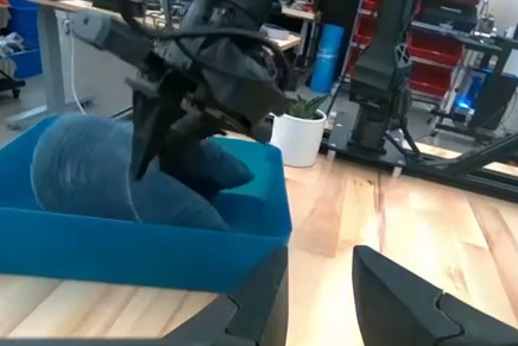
(1) Distance the end effector must still advance to draw level with the dark blue-grey hat located at (107,176)?
Options: 191 mm | 118 mm | 504 mm | 310 mm
Solution: 191 mm
(2) How far across, left or right, is the dark blue-grey hat located at (107,176) from the jaws?
Options: left: 152 mm | right: 152 mm
Solution: left: 152 mm
